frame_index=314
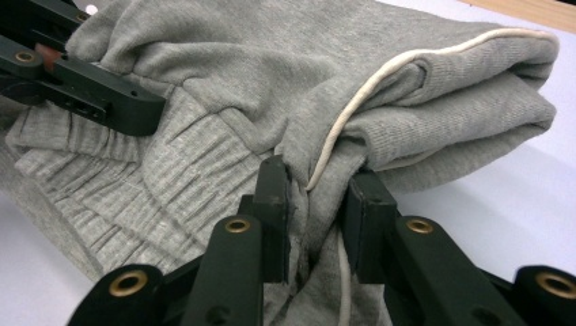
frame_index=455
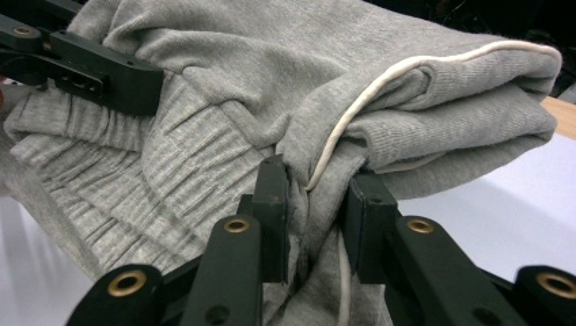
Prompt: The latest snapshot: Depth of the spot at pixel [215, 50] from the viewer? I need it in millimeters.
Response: 109 millimeters

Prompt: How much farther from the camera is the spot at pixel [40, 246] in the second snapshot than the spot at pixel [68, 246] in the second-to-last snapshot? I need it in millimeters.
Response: 123 millimeters

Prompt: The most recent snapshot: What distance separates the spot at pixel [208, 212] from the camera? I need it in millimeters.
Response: 98 millimeters

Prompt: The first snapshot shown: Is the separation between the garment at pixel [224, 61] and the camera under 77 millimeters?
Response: no

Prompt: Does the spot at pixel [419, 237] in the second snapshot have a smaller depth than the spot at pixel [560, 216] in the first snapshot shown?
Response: yes

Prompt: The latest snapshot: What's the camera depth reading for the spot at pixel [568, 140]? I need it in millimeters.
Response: 280 millimeters

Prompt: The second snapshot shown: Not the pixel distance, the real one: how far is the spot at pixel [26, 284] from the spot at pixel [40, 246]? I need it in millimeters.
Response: 35 millimeters

